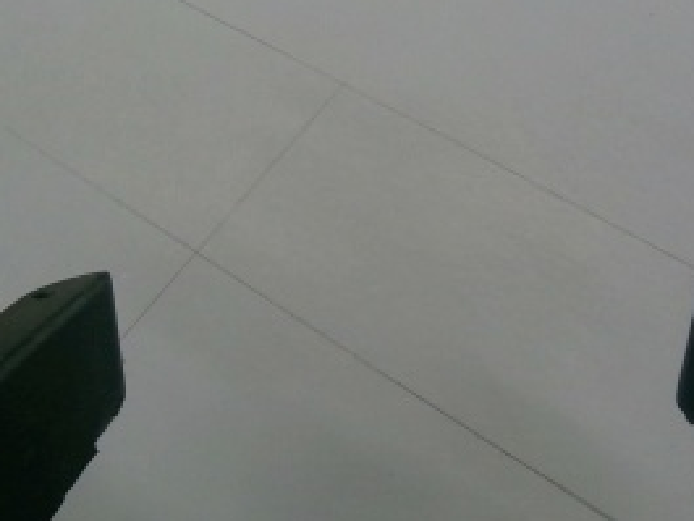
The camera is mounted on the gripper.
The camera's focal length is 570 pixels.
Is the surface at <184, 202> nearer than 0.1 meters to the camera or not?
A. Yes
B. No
B
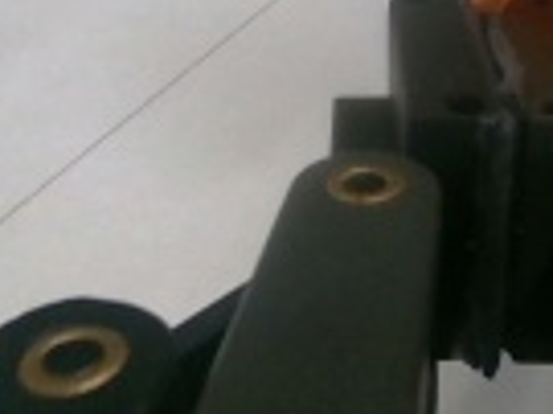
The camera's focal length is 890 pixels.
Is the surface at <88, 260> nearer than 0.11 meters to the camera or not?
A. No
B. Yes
A
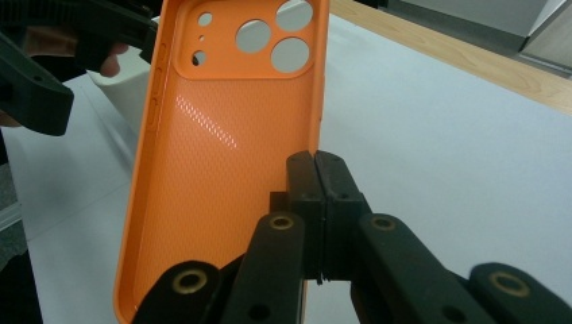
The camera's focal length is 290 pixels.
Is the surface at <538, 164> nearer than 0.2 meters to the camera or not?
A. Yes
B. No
B
